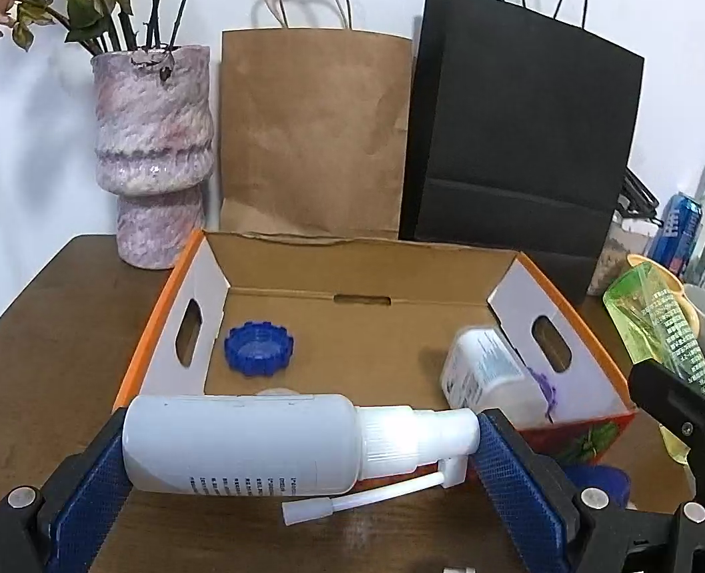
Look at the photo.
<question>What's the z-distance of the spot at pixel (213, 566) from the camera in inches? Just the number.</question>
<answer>6.9</answer>
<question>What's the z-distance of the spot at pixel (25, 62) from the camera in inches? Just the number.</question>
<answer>13.9</answer>
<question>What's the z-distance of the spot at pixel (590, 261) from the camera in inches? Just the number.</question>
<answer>17.8</answer>
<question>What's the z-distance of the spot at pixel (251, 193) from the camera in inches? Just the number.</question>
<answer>17.3</answer>
